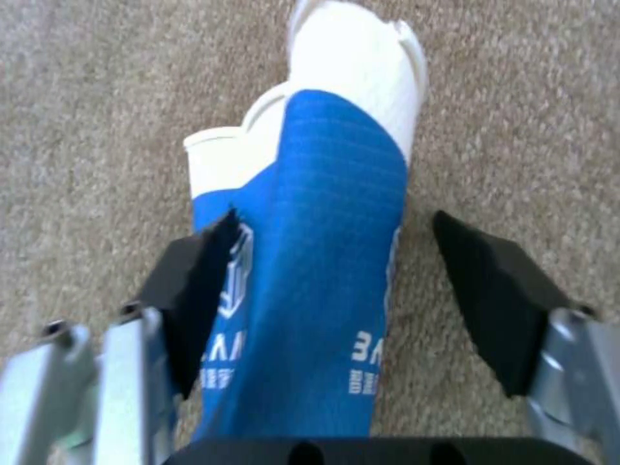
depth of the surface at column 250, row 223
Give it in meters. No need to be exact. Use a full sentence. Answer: From the viewpoint of this photo, the surface at column 250, row 223 is 0.14 meters away.
